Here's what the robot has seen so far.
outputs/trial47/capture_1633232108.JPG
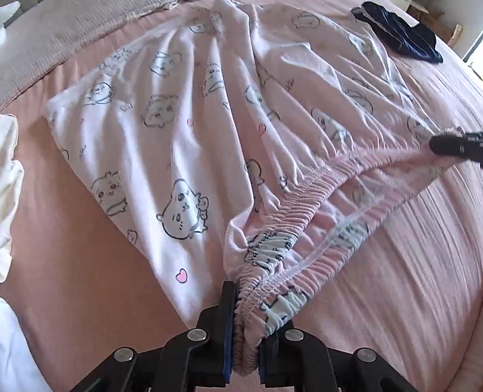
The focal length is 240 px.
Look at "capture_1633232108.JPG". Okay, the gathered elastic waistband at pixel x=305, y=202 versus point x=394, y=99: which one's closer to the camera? gathered elastic waistband at pixel x=305, y=202
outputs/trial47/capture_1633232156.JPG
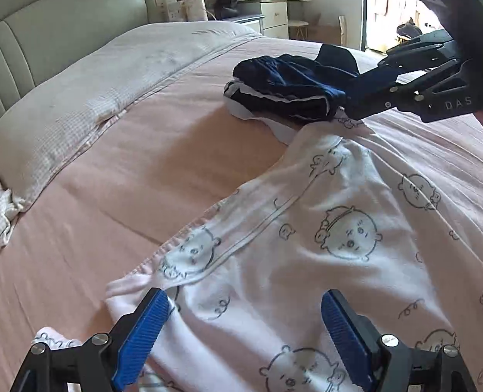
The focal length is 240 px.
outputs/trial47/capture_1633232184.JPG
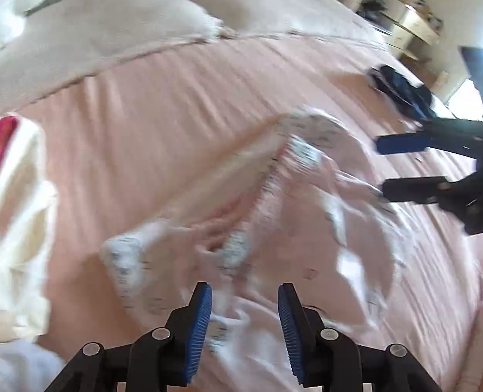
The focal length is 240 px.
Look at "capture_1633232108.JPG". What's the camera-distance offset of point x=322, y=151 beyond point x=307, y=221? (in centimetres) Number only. 3.2
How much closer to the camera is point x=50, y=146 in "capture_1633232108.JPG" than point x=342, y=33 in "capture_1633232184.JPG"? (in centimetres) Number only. 18.0
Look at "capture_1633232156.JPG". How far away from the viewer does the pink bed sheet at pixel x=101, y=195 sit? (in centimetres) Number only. 22.8
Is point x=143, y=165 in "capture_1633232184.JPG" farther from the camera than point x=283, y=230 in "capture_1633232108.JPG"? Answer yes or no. yes
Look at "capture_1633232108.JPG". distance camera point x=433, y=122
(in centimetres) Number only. 21.4
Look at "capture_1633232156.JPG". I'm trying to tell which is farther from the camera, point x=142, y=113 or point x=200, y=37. point x=200, y=37
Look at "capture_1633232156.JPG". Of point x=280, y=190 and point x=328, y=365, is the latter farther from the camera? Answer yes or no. no
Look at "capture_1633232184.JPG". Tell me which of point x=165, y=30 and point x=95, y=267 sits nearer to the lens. point x=95, y=267
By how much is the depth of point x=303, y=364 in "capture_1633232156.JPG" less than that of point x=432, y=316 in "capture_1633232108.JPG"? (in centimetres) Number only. 3.9
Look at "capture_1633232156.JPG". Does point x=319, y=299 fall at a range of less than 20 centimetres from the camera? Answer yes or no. yes
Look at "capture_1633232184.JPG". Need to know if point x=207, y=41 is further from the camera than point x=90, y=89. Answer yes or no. yes
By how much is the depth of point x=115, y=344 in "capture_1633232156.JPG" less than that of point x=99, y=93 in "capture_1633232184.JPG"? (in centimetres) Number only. 12.6
